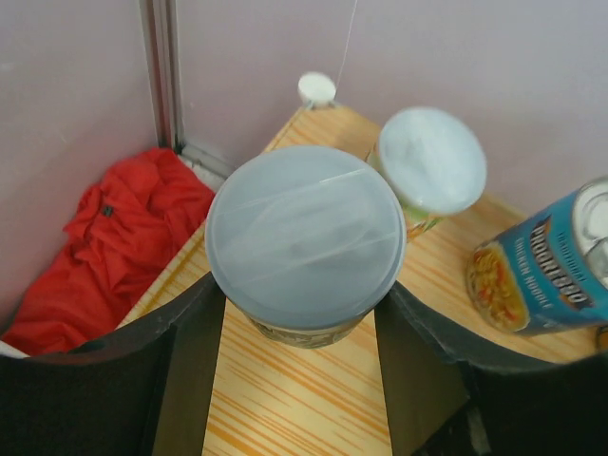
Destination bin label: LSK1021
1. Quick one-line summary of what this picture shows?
A wrist-camera view of a two-fingered gripper at a round, grey-topped container over a wooden surface, with other containers and red cloth nearby.
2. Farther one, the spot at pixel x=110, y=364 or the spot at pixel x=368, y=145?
the spot at pixel x=368, y=145
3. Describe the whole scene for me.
Dark gripper fingers are closed around or positioned at a round container with a smooth pale grey top, above a light wooden surface. Another pale-topped container and a small white cap-like item are behind it, with a blue patterned can on its side to the right. Crumpled red fabric lies on the left, against pale grey walls.
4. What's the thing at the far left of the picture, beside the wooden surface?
crumpled red fabric
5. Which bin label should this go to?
It should go to the bin labelled LSK1021.
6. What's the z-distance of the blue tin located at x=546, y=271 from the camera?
222 millimetres
